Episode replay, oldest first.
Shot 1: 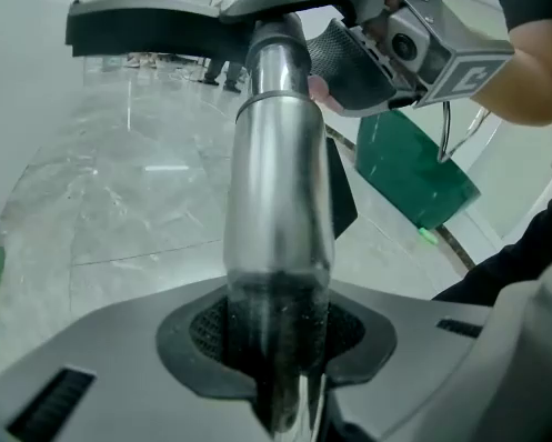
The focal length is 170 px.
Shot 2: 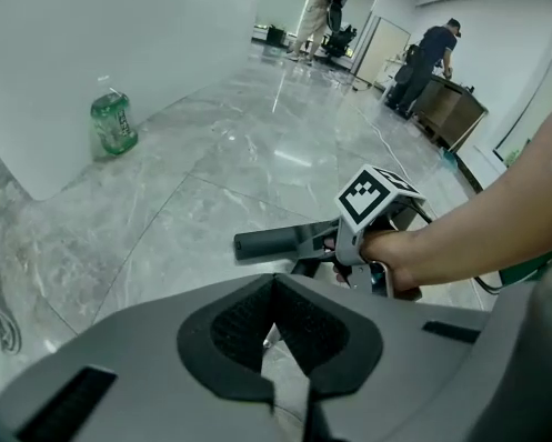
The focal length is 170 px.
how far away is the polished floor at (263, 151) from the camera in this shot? approximately 47.7 cm
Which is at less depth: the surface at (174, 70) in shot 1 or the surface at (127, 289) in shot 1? the surface at (127, 289) in shot 1
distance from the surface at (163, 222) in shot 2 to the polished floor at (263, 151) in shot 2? approximately 33.9 cm
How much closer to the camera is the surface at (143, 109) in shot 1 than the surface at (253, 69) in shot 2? 31.8 cm
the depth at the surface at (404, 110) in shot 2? approximately 150.4 cm
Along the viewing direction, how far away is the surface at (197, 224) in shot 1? approximately 43.2 cm
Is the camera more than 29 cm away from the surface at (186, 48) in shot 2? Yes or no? yes
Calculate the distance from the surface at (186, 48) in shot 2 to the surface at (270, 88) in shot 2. approximately 56.8 cm
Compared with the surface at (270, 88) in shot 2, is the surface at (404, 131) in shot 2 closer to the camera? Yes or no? no
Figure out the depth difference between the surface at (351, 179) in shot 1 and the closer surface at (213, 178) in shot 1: approximately 56.4 cm
